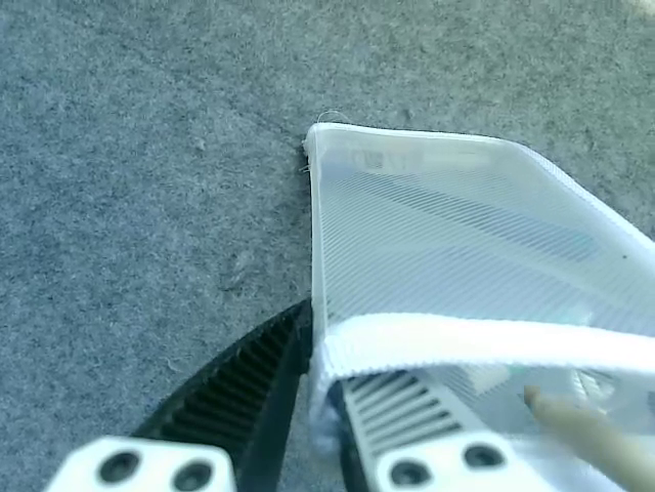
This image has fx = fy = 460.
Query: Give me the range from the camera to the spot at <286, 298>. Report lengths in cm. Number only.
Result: 27.3
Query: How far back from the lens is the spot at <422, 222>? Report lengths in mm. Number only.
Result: 248
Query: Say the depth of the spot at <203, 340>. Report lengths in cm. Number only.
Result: 27.1
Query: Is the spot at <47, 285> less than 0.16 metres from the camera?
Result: no
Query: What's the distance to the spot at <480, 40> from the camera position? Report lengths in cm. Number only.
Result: 29.0
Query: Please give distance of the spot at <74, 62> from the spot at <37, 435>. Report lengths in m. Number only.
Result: 0.222
